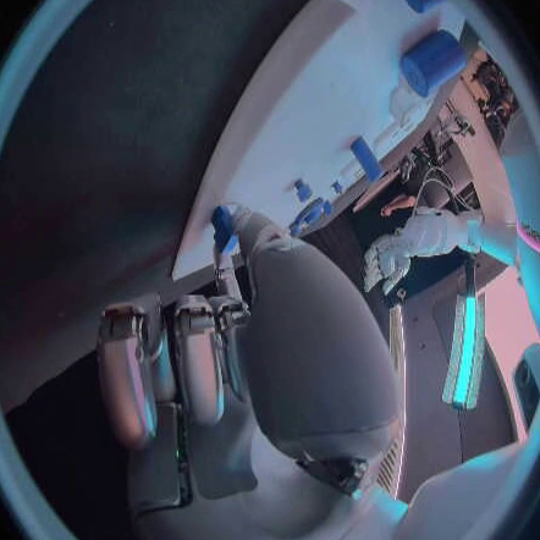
<question>Which of the spot at pixel 402,319 or the spot at pixel 308,160 is the shorter distance from the camera?</question>
<answer>The spot at pixel 308,160.</answer>
<question>In this picture, how far from the camera is the spot at pixel 155,249?</question>
<answer>12 cm.</answer>
<question>How far away from the viewer does the spot at pixel 193,182 sit?</question>
<answer>9 cm.</answer>
<question>Which is at less depth: the spot at pixel 397,328 or the spot at pixel 385,122?</question>
<answer>The spot at pixel 385,122.</answer>
<question>Can you tell how far the spot at pixel 222,235 is from the camera?</question>
<answer>12 cm.</answer>
